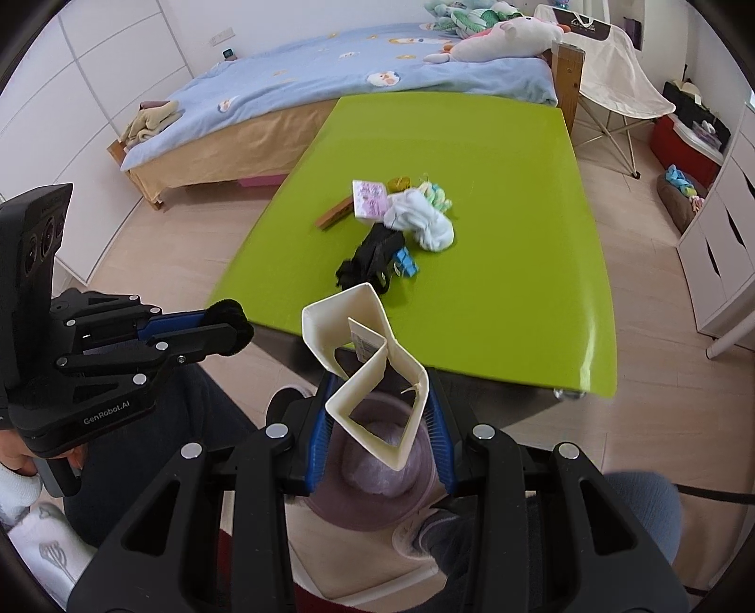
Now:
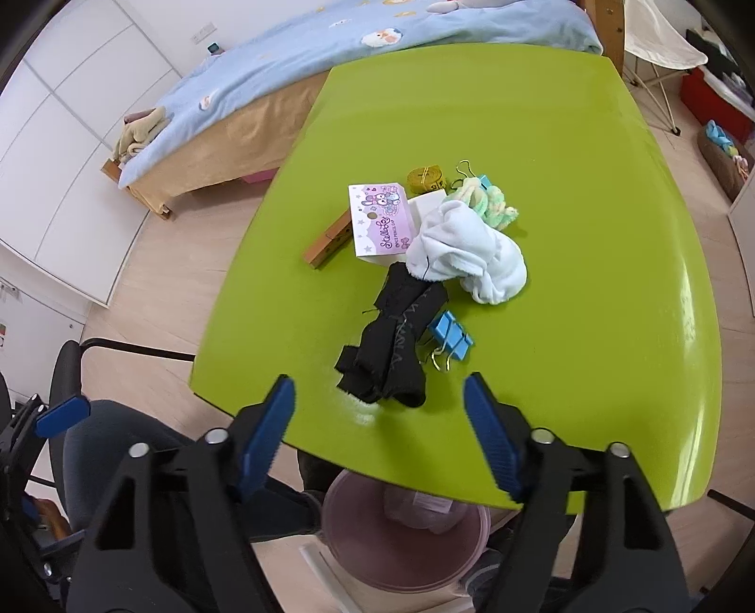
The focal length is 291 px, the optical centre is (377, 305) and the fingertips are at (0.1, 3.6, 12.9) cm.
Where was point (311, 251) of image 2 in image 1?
[319, 220]
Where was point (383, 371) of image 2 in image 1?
[367, 264]
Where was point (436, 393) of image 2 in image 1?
[395, 293]
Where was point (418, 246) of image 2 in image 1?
[390, 211]
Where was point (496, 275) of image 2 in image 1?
[434, 233]
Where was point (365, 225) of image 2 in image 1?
[361, 202]
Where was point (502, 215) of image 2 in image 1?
[442, 204]
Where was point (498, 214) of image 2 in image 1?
[440, 204]
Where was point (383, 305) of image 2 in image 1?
[368, 240]
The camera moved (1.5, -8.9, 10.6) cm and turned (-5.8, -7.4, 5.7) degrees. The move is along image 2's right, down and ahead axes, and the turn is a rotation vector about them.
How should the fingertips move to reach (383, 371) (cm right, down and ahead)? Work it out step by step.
In image 1: (367, 264)
Lens distortion: small
Corrected for the turn = (367, 264) rotated by (5.8, 7.4, -5.7) degrees = (399, 233)
Shift in y = 233 - 371 = -138 px
Pixels from centre = 233 - 305 = -72 px
Depth = (focal length · move down - pixels from centre · move ahead) / shift = (291 · (-8.9) - (-72) · 10.6) / (-138) = (-2589.9 - (-763.2)) / (-138) = -1826.7 / (-138) = 13.2 cm
Right of the camera = (x - centre x) · depth / focal length = (383 - 377) · 13.2 / 291 = 0.3 cm
Down from the camera = (y - centre y) · depth / focal length = (371 - 305) · 13.2 / 291 = 3.0 cm
Offset = (right, down, depth) - fingertips = (0.3, 3.0, 13.2) - (0.1, 3.6, 12.9) = (0.2, -0.6, 0.3) cm
Between the fingers? maybe
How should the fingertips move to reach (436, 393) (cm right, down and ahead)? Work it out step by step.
In image 1: (395, 293)
Lens distortion: small
Corrected for the turn = (395, 293) rotated by (5.8, 7.4, -5.7) degrees = (431, 259)
Shift in y = 259 - 393 = -134 px
Pixels from centre = 259 - 305 = -46 px
Depth = (focal length · move down - pixels from centre · move ahead) / shift = (291 · (-8.9) - (-46) · 10.6) / (-134) = (-2589.9 - (-487.6)) / (-134) = -2102.3 / (-134) = 15.7 cm
Right of the camera ≈ 3.3 cm
Down from the camera ≈ 4.9 cm
Offset = (right, down, depth) - fingertips = (3.3, 4.9, 15.7) - (0.1, 3.6, 12.9) = (3.2, 1.3, 2.8) cm
Between the fingers? no
